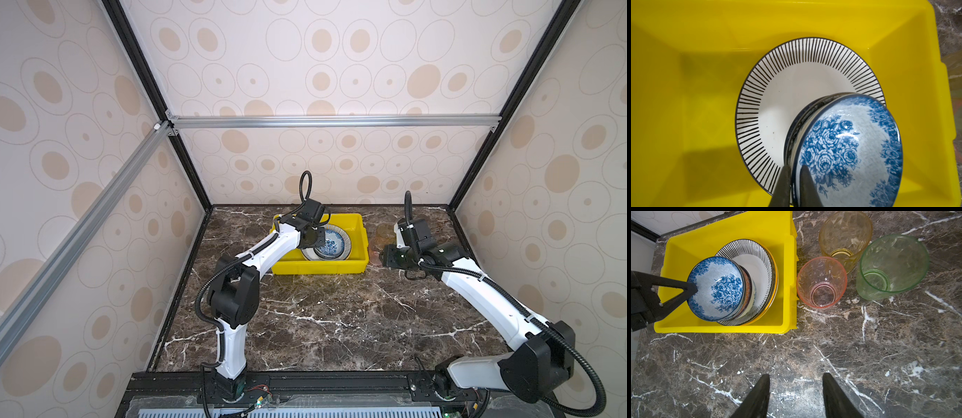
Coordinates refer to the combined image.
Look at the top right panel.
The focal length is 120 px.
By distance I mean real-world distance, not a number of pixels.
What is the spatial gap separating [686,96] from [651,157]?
0.084 metres

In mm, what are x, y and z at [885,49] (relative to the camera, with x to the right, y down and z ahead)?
(147, -83, 206)

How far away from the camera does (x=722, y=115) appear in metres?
0.194

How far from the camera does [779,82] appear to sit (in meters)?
0.174

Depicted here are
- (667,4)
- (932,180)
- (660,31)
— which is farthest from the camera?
(932,180)

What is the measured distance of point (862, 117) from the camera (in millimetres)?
125

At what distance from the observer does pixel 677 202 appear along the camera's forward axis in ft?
0.547

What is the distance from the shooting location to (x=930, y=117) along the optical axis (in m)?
0.159

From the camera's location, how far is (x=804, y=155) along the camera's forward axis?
11.9cm

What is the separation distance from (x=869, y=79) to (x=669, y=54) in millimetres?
284

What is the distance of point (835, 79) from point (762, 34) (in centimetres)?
11.9

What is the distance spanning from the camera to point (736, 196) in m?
0.187

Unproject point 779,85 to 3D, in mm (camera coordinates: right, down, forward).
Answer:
(-23, -23, 175)

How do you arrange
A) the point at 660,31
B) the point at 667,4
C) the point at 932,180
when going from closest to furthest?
the point at 667,4
the point at 660,31
the point at 932,180

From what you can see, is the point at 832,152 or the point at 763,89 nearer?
the point at 832,152

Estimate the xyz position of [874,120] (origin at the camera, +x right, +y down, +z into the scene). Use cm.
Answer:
(7.7, 1.5, 12.3)

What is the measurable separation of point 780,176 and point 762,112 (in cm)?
10.0

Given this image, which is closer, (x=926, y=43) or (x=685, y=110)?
(x=926, y=43)

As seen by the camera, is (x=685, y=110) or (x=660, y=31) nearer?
(x=660, y=31)

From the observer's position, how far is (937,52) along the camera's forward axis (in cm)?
15.4

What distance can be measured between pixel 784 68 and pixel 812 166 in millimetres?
120

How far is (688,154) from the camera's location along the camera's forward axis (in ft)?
0.604

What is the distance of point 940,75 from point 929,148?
87 millimetres
